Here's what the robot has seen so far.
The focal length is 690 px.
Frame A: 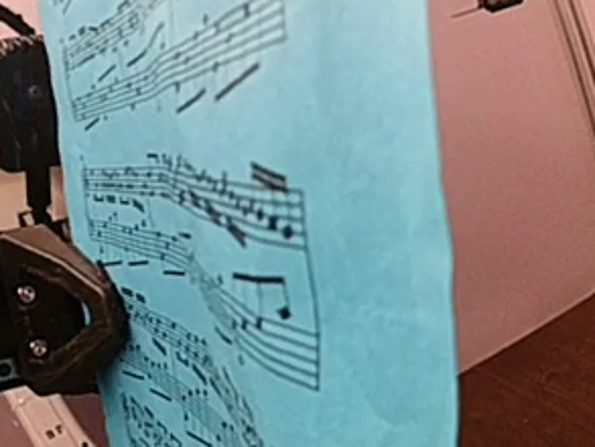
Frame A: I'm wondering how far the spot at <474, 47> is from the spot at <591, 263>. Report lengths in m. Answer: 0.361
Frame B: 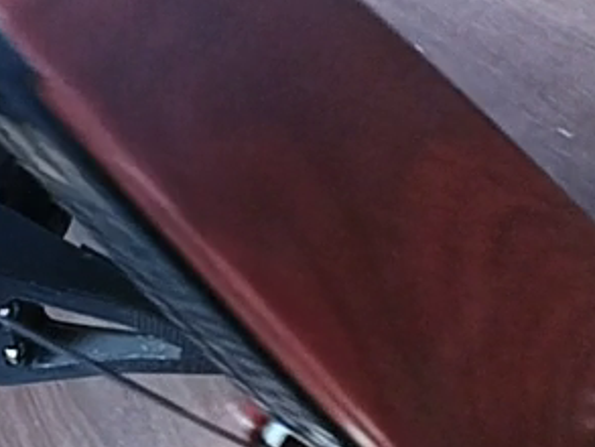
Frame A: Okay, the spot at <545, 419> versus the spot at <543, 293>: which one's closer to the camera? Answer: spot at <545, 419>
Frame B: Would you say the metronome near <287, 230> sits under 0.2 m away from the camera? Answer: yes
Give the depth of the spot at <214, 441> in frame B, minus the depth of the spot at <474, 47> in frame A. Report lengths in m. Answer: -0.595
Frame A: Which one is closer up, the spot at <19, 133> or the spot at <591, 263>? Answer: spot at <19, 133>
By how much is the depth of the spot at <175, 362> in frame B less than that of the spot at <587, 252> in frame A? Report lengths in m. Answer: 0.764
